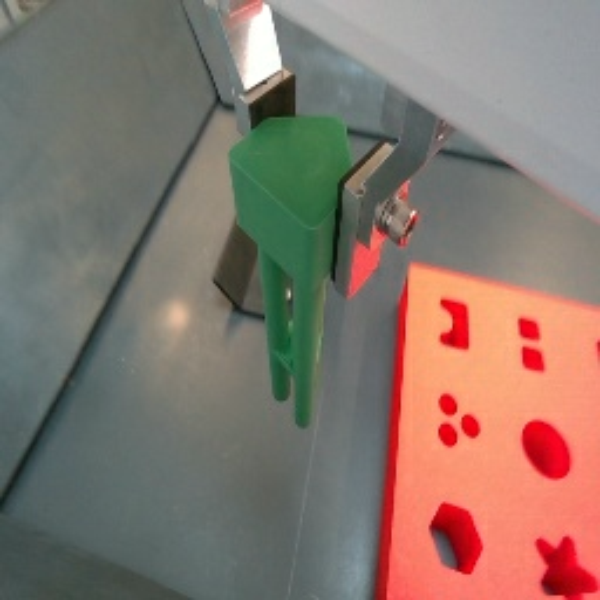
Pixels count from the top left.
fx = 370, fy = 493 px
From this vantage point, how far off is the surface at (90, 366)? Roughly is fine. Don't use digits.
Thirty-eight centimetres
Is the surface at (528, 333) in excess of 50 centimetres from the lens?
No
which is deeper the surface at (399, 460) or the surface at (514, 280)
The surface at (514, 280)
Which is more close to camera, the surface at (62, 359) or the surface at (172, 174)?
The surface at (62, 359)
